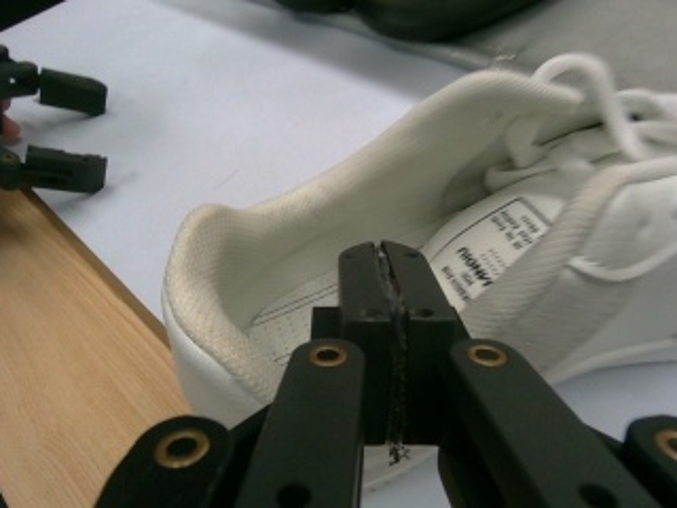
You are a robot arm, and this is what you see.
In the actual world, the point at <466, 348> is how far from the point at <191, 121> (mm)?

281 millimeters

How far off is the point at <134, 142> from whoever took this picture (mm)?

302 millimeters

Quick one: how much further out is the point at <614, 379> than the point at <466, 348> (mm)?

97 millimeters

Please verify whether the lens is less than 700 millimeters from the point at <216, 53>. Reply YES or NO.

YES

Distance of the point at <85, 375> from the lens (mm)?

224 millimeters

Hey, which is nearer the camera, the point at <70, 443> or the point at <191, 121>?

The point at <70, 443>

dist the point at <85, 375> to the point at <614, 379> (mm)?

233 millimeters

